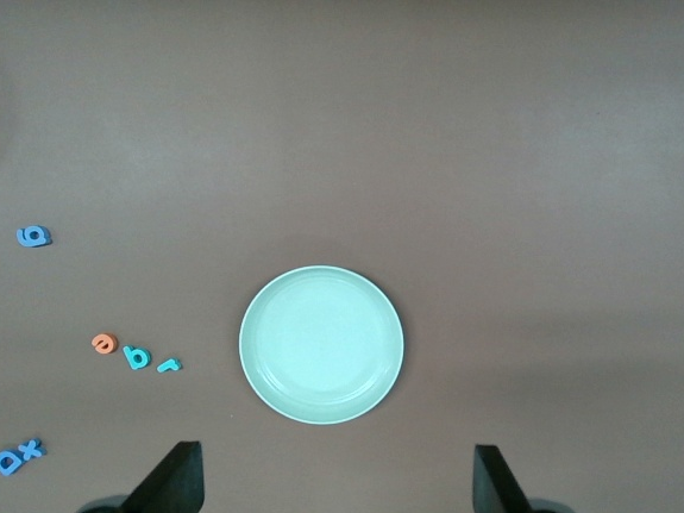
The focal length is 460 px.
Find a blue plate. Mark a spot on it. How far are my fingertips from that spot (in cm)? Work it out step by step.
Where the fingertips would meet: at (342, 455), depth ≈ 16.4 cm
Blue plate: at (320, 330), depth ≈ 57.1 cm
Forward = object depth − fingertip depth = 57.1 − 16.4 = 40.7 cm
Right of the fingertips ≈ -5.4 cm
Down from the fingertips ≈ -0.7 cm
Straight-line distance = √(forward² + right² + down²) = √(40.7² + (-5.4)² + (-0.7)²) = 41.1 cm
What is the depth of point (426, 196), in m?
0.553
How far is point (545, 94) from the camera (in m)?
0.536
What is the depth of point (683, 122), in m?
0.542
